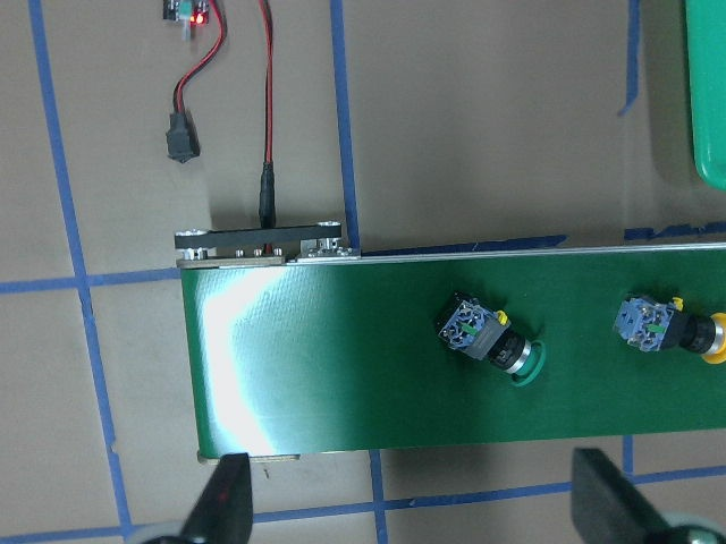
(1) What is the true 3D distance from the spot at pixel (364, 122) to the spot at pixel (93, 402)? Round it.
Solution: 35 cm
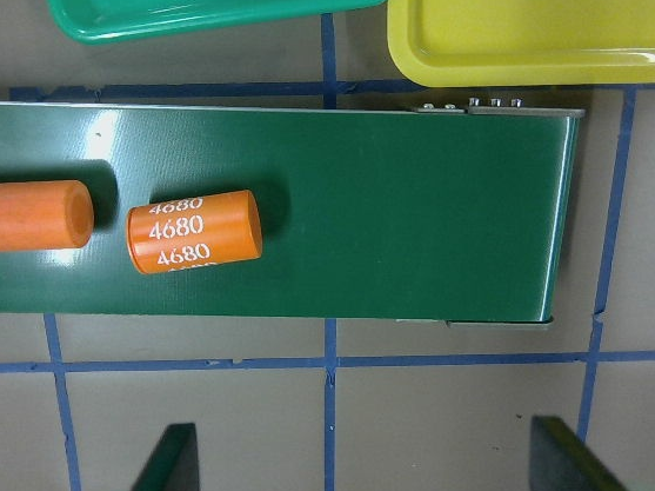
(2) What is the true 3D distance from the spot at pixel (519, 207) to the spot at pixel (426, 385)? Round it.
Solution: 20 cm
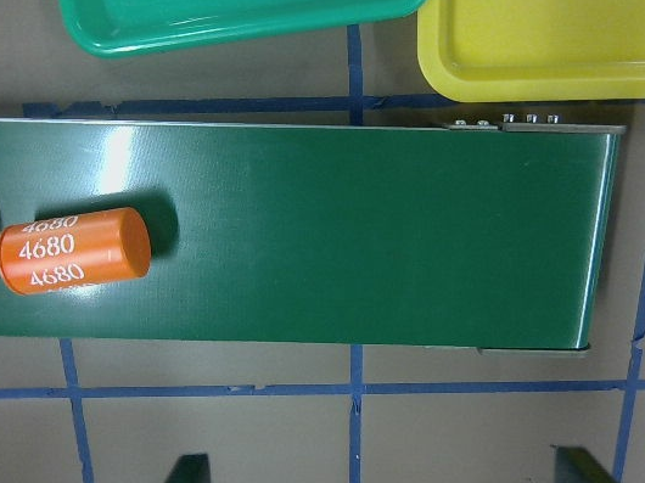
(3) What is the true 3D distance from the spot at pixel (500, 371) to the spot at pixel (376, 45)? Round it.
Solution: 28 cm
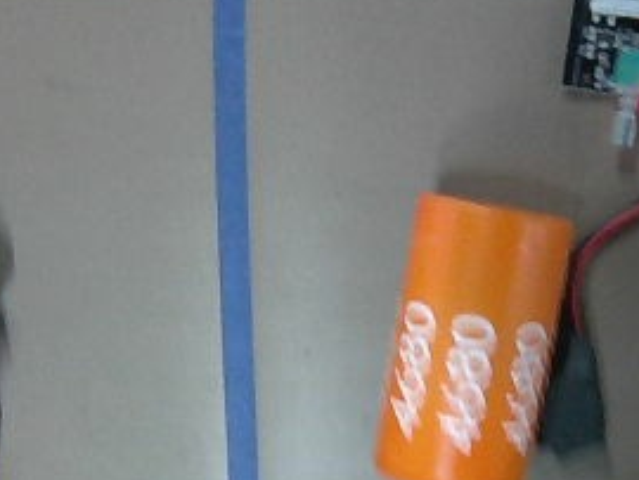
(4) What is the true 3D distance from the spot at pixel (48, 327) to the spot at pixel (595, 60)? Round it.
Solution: 19 cm
